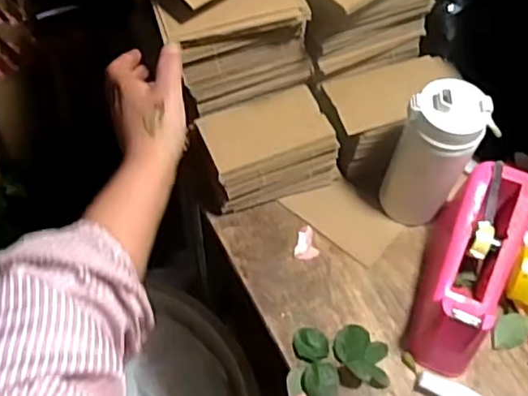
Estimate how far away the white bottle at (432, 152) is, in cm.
66.2
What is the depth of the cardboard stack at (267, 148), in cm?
73.0
